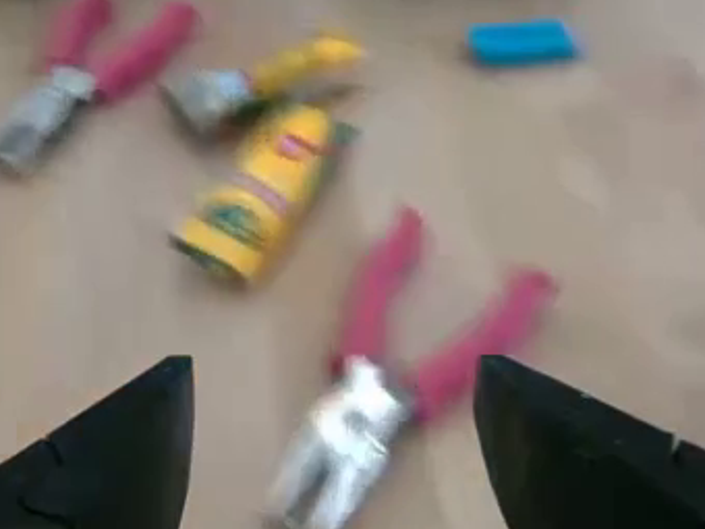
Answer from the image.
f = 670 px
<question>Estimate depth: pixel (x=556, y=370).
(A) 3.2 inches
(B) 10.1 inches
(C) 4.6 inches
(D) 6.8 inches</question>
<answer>(B)</answer>
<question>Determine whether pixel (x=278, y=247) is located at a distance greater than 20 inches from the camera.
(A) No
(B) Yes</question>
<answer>(A)</answer>
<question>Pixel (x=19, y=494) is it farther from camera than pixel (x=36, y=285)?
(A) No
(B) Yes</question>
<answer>(A)</answer>
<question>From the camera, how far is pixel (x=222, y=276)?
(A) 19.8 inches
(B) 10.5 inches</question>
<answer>(B)</answer>
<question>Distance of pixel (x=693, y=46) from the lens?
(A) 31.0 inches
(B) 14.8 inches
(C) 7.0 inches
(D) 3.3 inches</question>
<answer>(B)</answer>
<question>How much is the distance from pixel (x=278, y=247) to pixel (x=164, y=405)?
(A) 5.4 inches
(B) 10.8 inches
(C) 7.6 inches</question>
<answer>(C)</answer>
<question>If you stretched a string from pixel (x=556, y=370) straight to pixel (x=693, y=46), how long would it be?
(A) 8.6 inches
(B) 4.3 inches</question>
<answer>(A)</answer>
